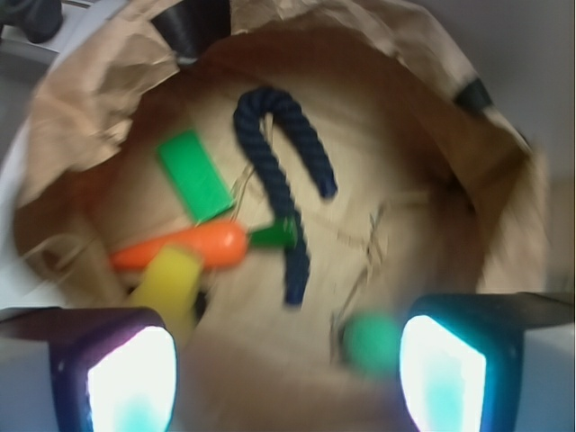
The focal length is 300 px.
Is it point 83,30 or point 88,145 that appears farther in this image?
point 83,30

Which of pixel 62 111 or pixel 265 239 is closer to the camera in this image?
pixel 62 111

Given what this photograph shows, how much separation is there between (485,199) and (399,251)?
2.91 inches

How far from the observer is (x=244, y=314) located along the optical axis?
220 mm

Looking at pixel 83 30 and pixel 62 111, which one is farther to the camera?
pixel 83 30

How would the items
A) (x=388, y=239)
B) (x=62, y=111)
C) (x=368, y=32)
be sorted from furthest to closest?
(x=388, y=239)
(x=368, y=32)
(x=62, y=111)

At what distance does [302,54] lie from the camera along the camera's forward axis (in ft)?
0.692

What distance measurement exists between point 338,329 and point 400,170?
134 mm

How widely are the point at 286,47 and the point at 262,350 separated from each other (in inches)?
8.70

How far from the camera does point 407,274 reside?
23.1cm

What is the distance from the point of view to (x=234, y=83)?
0.227 m

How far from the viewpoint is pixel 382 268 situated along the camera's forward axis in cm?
23.2

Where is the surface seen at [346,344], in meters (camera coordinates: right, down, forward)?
(0.053, 0.090, 0.214)

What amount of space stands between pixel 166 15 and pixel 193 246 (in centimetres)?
12.5

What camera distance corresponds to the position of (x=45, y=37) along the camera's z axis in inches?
9.59

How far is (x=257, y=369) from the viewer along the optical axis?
0.214 meters

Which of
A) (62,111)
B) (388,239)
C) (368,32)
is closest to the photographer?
(62,111)

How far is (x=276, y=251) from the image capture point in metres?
0.225

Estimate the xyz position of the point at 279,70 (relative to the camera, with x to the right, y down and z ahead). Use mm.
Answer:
(4, -114, 223)

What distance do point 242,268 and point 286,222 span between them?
2.24 inches

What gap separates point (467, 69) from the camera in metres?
0.156

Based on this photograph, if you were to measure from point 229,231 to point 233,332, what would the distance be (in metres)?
0.079

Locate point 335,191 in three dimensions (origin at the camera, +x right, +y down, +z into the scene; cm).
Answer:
(4.8, -2.3, 23.1)
